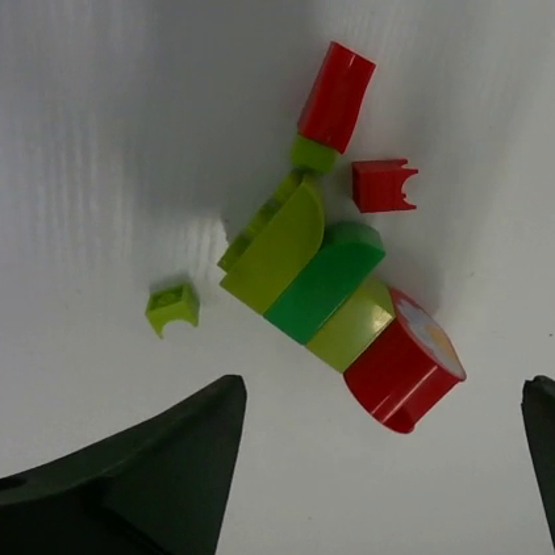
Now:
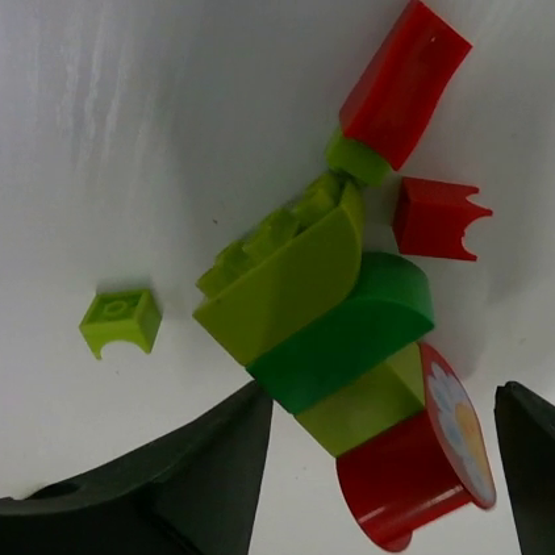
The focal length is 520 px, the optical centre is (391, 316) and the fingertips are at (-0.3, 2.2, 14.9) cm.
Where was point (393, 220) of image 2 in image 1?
[352, 193]
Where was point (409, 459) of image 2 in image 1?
[396, 359]
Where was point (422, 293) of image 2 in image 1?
[372, 233]
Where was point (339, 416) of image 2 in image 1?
[337, 339]
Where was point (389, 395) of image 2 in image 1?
[368, 315]
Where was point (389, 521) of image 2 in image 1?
[393, 407]
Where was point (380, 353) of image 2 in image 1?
[352, 284]
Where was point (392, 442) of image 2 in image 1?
[381, 350]
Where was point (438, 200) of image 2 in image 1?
[378, 169]
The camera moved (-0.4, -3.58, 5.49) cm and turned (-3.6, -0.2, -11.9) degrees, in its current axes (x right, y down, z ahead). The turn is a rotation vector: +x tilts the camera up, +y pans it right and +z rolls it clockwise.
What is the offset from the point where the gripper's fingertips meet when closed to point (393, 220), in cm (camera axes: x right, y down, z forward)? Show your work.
In image 1: (352, 193)
Lens distortion: small
With the camera's turn undone = (352, 193) rotated by (3.6, 0.2, 11.9) degrees = (383, 153)
Disparity in y = 153 − 220 = -67 px
Pixels from centre = 153 − 316 = -163 px
Depth = (focal length × move down − pixels from centre × move ahead) ÷ disparity = (520 × (-3.58) − (-163) × 5.49) ÷ (-67) = (-1861.6 − (-894.87)) ÷ (-67) = -966.73 ÷ (-67) = 14.4 cm
Right of the camera = (x − centre x) × depth ÷ focal length = (393 − 391) × 14.4 ÷ 520 = 0.1 cm
Down from the camera = (y − centre y) × depth ÷ focal length = (220 − 316) × 14.4 ÷ 520 = -2.7 cm
From the fingertips = (right, down, depth) − fingertips = (0.1, -2.7, 14.4) − (-0.3, 2.2, 14.9) = (0.4, -4.9, -0.5) cm
Is that point where the fingertips would close? no
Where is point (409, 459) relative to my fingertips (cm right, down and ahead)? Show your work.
In image 1: (396, 359)
Lens distortion: small
With the camera's turn undone = (396, 359) rotated by (3.6, 0.2, 11.9) degrees = (392, 327)
Disparity in y = 327 − 459 = -132 px
Pixels from centre = 327 − 316 = 11 px
Depth = (focal length × move down − pixels from centre × move ahead) ÷ disparity = (520 × (-3.58) − 11 × 5.49) ÷ (-132) = (-1861.6 − 60.39) ÷ (-132) = -1921.99 ÷ (-132) = 14.6 cm
Right of the camera = (x − centre x) × depth ÷ focal length = (409 − 391) × 14.6 ÷ 520 = 0.5 cm
Down from the camera = (y − centre y) × depth ÷ focal length = (459 − 316) × 14.6 ÷ 520 = 4.0 cm
From the fingertips = (right, down, depth) − fingertips = (0.5, 4.0, 14.6) − (-0.3, 2.2, 14.9) = (0.8, 1.8, -0.3) cm
Is that point where the fingertips would close? yes
